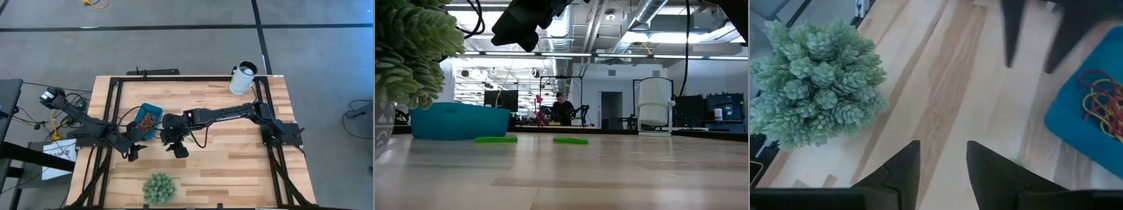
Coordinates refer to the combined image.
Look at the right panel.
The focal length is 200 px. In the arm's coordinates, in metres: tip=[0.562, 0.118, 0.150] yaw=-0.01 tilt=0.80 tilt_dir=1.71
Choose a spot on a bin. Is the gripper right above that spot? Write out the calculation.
Bin: pixel (1092, 105)
Spot straight below the gripper: (952, 179)
Offset right in the image ≈ 0.177 m
Offset up in the image ≈ 0.084 m
Image right, in the arm's axes = (cos(yaw), sin(yaw)) = (cos(-0.01), sin(-0.01)) = (1.000, -0.010)
Image up, in the arm's axes = (-sin(yaw), cos(yaw)) = (0.010, 1.000)
Move = offset right × image right + offset up × image up = 0.177 × (1.000, -0.010) + 0.084 × (0.010, 1.000) = (0.178, 0.082) m
Target = tip + move = (0.562, 0.118) + (0.178, 0.082) = (0.740, 0.200) m
Length of the move = √(0.178² + 0.082²) = 0.196 m
Lined up (within 0.02 m)? 0.196 ≥ 0.02, so no
